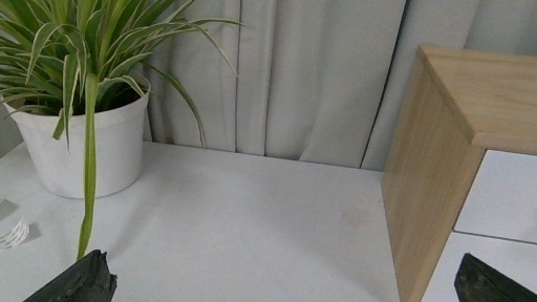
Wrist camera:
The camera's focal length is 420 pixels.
Prompt: How far back from the lens is the drawer located at column 516, row 187? (in cm) Roughly is fine. Leave out the unit.
Response: 33

Prompt: Relative to my gripper, is the drawer located at column 516, row 187 on the left or the right?
Response: right

Prompt: What do the fingertips have to move, sideways, up/down and forward/back, to reach the potted spider plant located at column 49, row 33? (in cm) Roughly is fine.
Response: left by 18; up by 0; forward by 31

